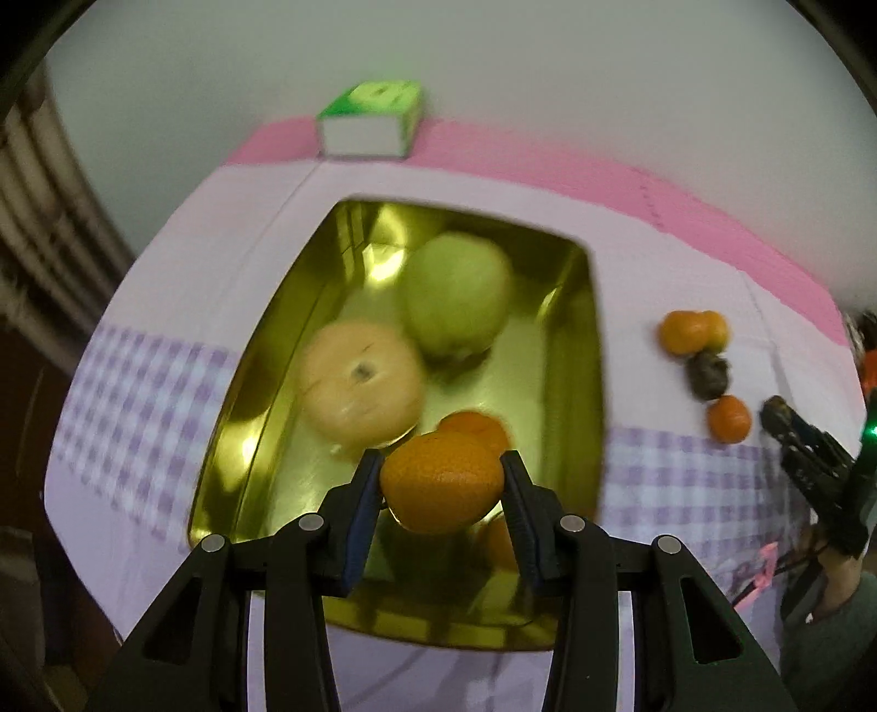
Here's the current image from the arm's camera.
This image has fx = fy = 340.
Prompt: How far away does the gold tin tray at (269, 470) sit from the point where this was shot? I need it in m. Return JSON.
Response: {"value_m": 0.167}

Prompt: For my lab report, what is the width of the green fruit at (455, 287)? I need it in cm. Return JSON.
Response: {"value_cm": 5.9}

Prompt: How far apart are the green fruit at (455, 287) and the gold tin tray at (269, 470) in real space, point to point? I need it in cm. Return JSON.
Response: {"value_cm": 14.3}

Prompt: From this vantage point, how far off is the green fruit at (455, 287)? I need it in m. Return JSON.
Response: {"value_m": 0.163}

